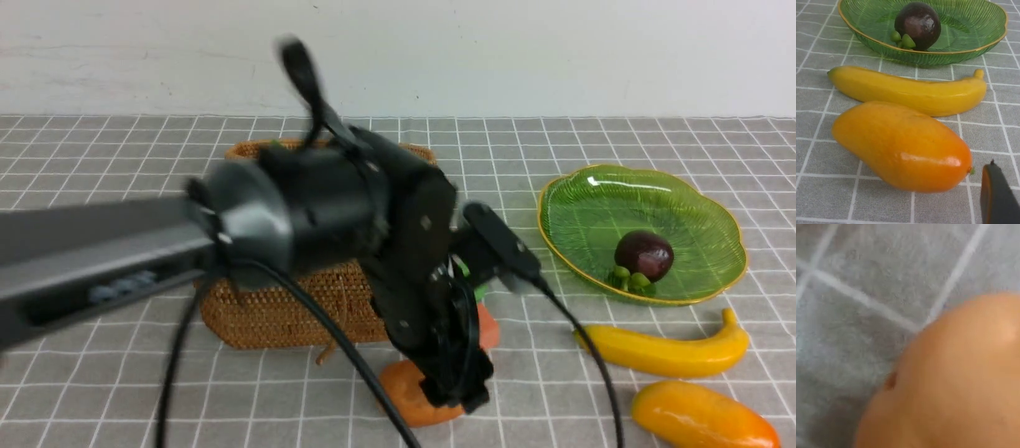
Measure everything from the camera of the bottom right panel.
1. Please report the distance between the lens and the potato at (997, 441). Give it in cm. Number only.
13.9
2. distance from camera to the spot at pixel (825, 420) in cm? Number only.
19.6
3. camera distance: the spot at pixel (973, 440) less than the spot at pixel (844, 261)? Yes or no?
yes
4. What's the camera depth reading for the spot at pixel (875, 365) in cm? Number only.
19.6
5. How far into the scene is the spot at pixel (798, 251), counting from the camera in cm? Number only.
19.5
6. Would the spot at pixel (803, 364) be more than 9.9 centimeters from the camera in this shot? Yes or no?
yes
